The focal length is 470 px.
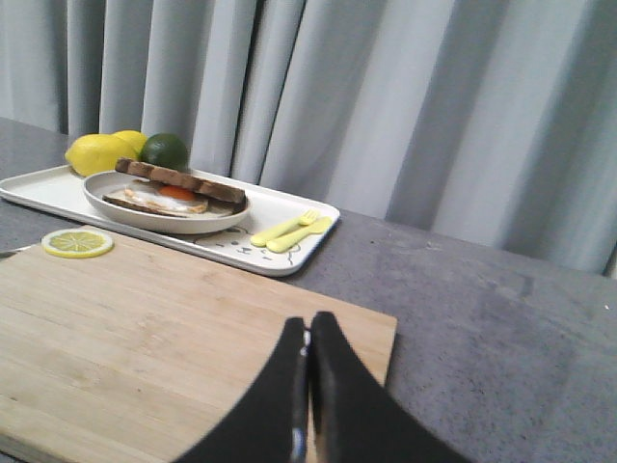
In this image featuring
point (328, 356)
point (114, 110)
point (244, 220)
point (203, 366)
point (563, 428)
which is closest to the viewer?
point (328, 356)

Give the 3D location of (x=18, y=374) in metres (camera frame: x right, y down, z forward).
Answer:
(-0.169, 0.091, 0.282)

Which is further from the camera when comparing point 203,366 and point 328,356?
point 203,366

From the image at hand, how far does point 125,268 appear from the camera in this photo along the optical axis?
0.422m

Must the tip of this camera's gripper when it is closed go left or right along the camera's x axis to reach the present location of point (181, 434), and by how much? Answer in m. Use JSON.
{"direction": "left", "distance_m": 0.071}

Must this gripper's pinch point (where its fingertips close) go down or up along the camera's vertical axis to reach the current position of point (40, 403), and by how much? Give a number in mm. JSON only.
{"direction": "down", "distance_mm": 69}

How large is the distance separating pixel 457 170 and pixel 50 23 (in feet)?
2.434

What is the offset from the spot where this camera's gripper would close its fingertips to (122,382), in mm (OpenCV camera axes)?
(-114, 67, 175)

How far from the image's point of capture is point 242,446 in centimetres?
6.4

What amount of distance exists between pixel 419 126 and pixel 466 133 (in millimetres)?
73

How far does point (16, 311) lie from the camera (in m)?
0.338

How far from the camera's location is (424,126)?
72.3 cm

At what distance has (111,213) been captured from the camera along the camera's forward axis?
20.27 inches

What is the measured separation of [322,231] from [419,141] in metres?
0.227

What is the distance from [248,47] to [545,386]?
2.028 ft

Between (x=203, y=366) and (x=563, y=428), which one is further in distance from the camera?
(x=563, y=428)

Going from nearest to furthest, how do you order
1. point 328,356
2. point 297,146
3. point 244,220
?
point 328,356 < point 244,220 < point 297,146

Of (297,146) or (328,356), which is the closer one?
(328,356)

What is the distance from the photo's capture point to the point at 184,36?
2.610 ft

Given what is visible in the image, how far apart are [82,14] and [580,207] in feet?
2.823

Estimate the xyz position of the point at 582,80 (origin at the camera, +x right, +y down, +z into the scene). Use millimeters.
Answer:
(387, -195, 668)

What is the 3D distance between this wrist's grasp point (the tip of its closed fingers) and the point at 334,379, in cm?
3.4

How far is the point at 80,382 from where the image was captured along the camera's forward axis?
285 mm

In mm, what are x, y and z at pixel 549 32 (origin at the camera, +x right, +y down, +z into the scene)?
(332, -256, 651)

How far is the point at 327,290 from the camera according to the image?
0.492m

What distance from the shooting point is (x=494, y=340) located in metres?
0.458

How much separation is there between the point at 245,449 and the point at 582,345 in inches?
20.25
